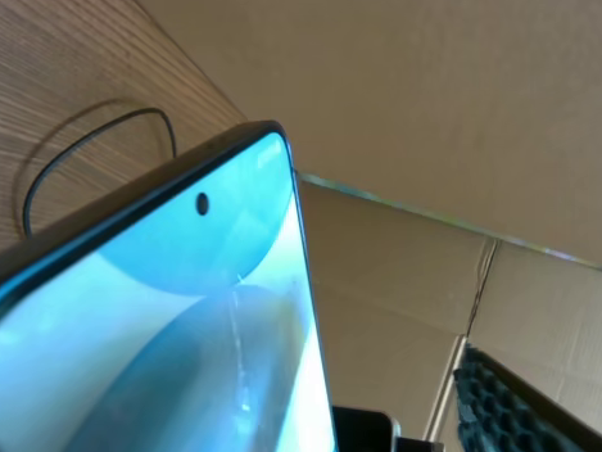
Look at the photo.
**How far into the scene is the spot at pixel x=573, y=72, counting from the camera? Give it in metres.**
The depth is 0.276 m.

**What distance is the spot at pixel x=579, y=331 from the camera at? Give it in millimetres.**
The spot at pixel x=579, y=331 sits about 817 mm away.

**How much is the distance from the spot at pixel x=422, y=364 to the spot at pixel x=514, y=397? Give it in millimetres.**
Straight line: 873 mm.

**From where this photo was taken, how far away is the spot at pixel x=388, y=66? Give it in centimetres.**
Around 35.1 cm.

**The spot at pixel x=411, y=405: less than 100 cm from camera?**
Yes

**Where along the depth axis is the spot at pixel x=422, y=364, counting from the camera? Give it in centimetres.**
I'd estimate 87.3 cm.

